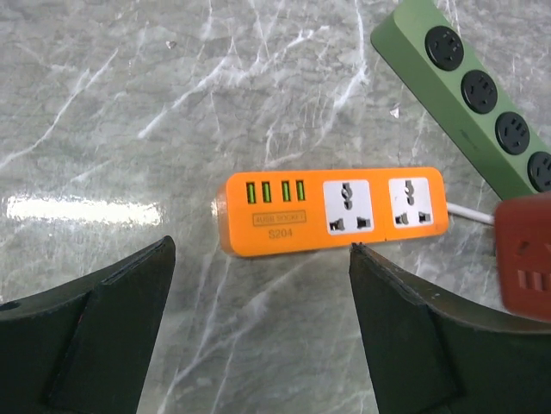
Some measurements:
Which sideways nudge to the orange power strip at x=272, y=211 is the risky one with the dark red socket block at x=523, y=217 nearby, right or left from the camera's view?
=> right
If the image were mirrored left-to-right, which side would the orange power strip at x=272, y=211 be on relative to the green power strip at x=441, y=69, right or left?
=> right
